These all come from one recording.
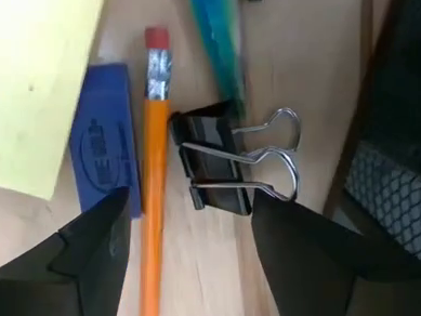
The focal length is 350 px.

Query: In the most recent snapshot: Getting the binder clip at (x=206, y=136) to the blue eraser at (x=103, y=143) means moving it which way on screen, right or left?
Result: left
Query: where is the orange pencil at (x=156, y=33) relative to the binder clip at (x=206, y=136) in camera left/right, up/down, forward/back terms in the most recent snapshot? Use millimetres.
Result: 15 millimetres to the left, 30 millimetres up, 7 millimetres back
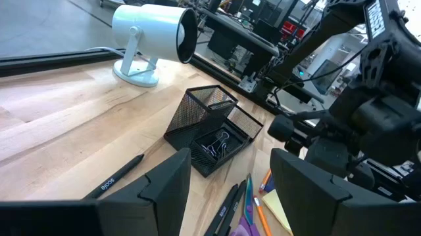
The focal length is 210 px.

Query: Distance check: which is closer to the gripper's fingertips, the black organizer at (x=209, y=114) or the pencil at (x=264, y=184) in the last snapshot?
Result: the black organizer
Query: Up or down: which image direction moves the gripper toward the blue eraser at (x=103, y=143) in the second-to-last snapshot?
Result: up
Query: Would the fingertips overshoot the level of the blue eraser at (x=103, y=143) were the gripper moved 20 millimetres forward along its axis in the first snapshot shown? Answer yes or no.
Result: yes
